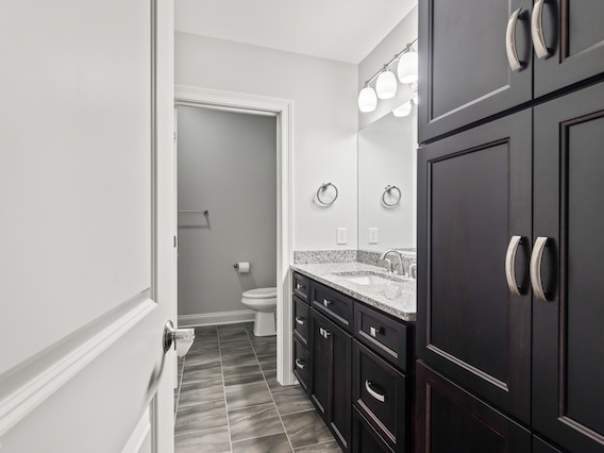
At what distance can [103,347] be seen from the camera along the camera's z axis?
0.39 meters

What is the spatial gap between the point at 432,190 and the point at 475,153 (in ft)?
0.61

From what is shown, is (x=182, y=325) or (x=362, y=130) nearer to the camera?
(x=362, y=130)

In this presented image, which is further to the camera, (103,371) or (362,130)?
(362,130)

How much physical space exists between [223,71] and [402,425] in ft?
7.93

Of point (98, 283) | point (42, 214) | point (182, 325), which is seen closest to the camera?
point (42, 214)

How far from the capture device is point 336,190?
263 cm

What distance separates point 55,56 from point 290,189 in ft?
7.29

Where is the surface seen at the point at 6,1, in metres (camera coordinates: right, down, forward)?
(-0.22, -0.16, 0.24)

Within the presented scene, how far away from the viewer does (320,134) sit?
8.58ft

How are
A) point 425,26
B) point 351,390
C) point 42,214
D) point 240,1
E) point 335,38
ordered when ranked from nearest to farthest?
1. point 42,214
2. point 425,26
3. point 351,390
4. point 240,1
5. point 335,38

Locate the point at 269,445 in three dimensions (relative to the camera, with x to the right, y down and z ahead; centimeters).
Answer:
(-17, 119, 178)

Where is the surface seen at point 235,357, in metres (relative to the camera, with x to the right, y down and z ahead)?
(-0.59, 1.18, 2.94)

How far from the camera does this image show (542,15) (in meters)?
0.66

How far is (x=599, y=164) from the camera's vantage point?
58cm

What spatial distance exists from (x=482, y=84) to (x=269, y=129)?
11.3ft

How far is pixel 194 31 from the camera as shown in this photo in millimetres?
2310

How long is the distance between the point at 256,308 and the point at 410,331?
2.50 metres

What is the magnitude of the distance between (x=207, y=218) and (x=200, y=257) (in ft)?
1.53

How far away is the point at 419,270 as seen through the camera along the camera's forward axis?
1.06 m

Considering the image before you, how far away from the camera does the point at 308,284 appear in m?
2.14

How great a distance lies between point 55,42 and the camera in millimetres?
300

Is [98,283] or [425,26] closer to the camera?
[98,283]
